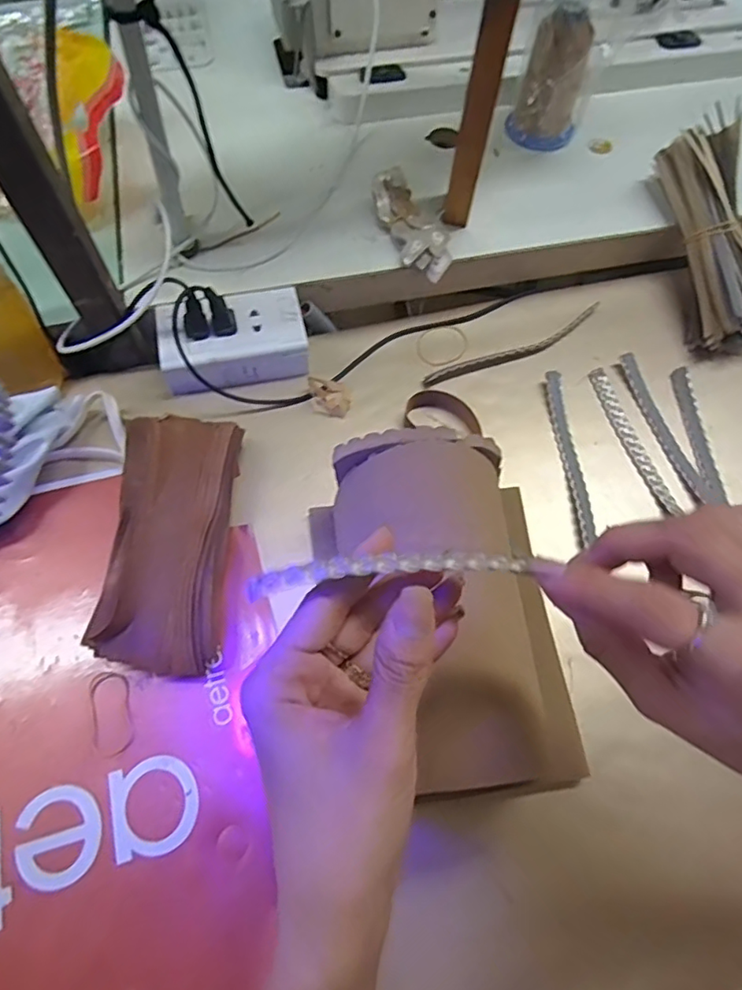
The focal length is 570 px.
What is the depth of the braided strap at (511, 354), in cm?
51.4
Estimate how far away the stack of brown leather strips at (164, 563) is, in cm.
41.2
